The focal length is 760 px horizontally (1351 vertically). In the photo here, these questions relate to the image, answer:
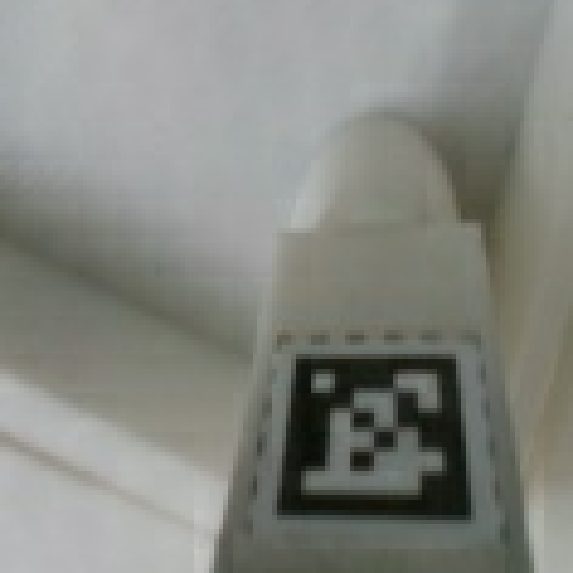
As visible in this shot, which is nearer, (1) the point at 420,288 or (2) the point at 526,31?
(1) the point at 420,288

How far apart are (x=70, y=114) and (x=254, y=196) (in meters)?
0.036

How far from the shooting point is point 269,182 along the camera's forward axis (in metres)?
0.146

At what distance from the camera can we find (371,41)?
0.456 feet

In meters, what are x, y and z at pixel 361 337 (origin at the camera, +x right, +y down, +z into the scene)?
(0.009, 0.003, 0.090)

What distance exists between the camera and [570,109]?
11.7cm

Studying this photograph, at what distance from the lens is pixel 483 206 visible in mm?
145

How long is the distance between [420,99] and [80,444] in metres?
0.070

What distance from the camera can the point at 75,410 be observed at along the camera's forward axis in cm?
13.2

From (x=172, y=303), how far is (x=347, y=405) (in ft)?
0.251

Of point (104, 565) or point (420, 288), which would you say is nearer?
point (420, 288)

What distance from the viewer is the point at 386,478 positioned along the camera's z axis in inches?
3.01

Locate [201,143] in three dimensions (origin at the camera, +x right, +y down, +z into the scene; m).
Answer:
(-0.016, -0.015, 0.146)

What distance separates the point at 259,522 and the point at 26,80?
9.1cm

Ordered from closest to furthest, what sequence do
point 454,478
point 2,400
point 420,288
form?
1. point 454,478
2. point 420,288
3. point 2,400

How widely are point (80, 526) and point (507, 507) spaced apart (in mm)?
87

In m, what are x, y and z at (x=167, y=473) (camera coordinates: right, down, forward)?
(-0.021, 0.018, 0.133)

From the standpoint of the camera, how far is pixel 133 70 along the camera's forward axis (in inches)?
5.64

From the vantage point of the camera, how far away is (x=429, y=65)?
0.139 meters

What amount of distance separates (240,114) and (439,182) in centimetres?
3.7

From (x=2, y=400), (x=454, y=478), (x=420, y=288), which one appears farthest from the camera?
(x=2, y=400)

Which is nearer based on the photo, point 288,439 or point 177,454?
point 288,439

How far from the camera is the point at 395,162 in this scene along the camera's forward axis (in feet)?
0.433
